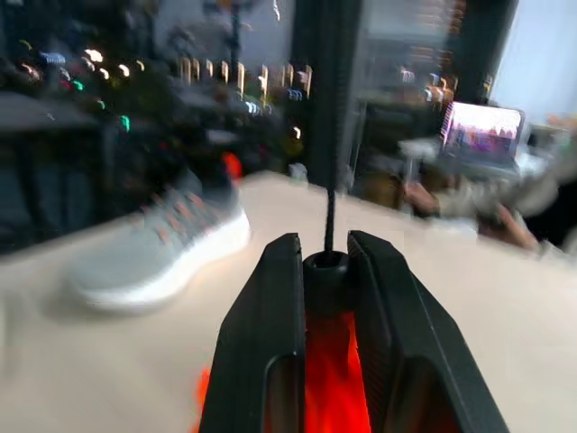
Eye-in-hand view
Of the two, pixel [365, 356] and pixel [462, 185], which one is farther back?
pixel [462, 185]
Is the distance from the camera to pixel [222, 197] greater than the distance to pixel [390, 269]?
yes
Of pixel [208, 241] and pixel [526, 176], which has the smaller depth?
pixel [208, 241]
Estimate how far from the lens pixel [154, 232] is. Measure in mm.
372 mm
